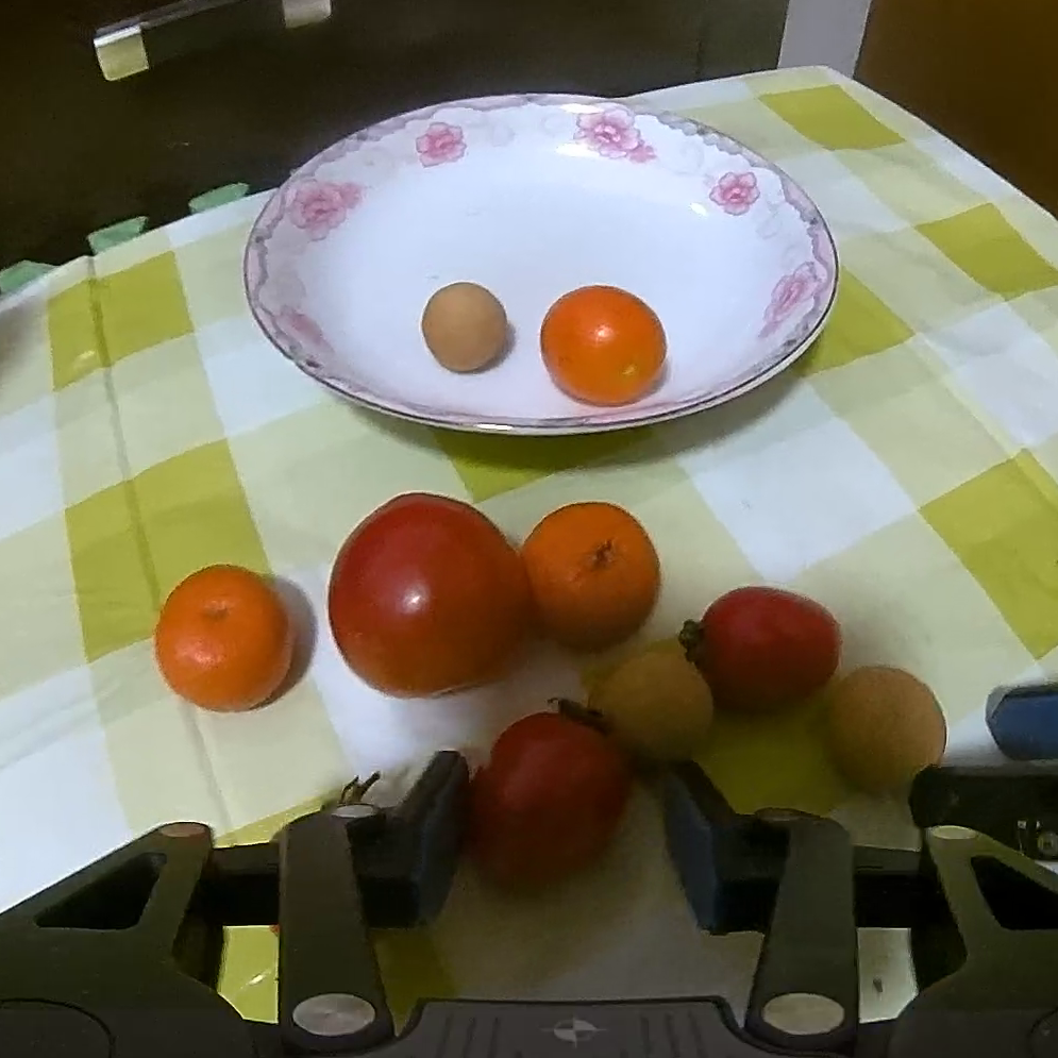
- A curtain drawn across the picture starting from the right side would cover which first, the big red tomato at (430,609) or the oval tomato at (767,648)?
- The oval tomato.
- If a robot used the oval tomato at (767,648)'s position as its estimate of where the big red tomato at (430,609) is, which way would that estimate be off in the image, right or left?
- Right.
